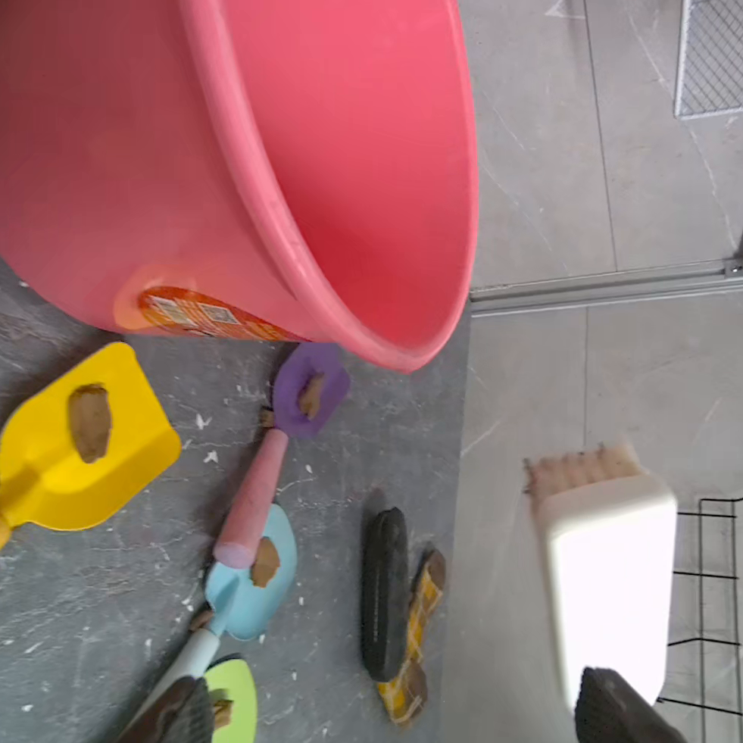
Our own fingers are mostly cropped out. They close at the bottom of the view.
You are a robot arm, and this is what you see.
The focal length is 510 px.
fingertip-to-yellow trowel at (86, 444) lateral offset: Left: 0.157 m
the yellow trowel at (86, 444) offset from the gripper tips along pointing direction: 0.164 m
